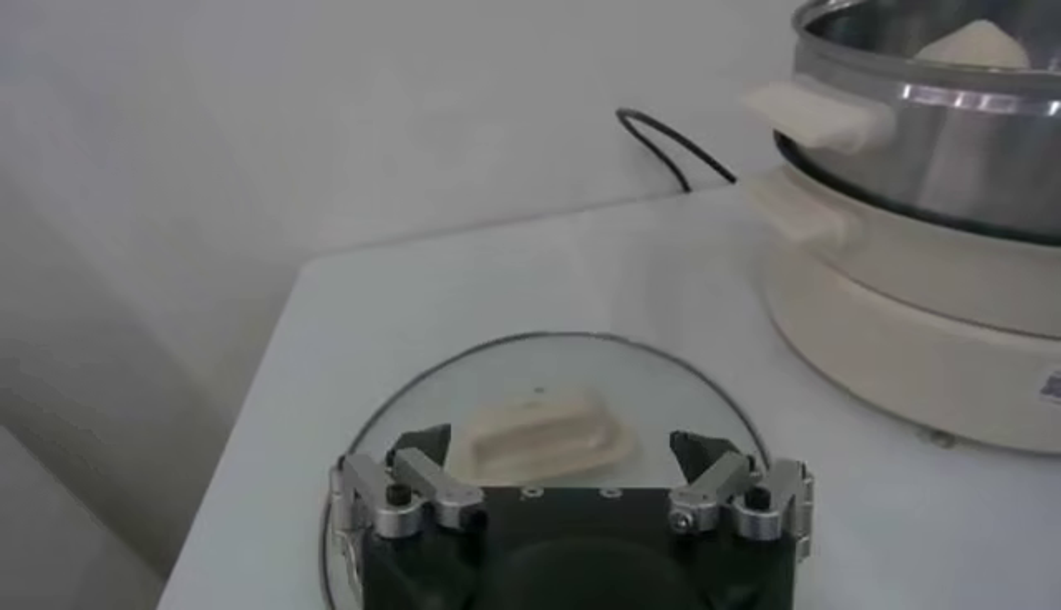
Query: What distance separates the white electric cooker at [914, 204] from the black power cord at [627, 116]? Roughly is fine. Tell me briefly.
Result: About 291 mm apart.
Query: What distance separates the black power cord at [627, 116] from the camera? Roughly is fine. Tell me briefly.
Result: About 518 mm.
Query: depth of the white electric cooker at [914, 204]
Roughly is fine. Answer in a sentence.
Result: Its depth is about 280 mm.
